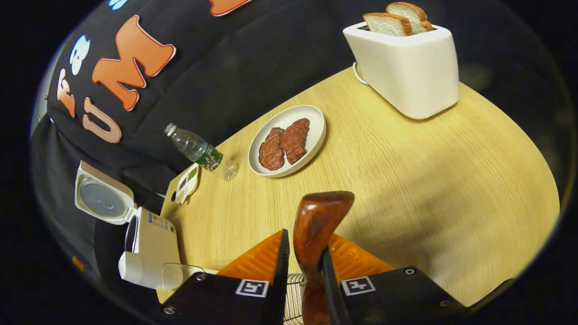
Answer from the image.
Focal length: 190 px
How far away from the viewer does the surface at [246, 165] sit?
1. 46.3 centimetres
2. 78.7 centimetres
1. 46.3 centimetres
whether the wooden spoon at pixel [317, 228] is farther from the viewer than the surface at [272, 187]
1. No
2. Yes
1. No
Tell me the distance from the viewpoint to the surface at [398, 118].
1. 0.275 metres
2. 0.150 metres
1. 0.275 metres
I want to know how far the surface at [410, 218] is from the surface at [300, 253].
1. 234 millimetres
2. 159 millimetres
2. 159 millimetres
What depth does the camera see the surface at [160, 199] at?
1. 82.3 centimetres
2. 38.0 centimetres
1. 82.3 centimetres
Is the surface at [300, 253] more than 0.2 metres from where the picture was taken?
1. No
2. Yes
1. No
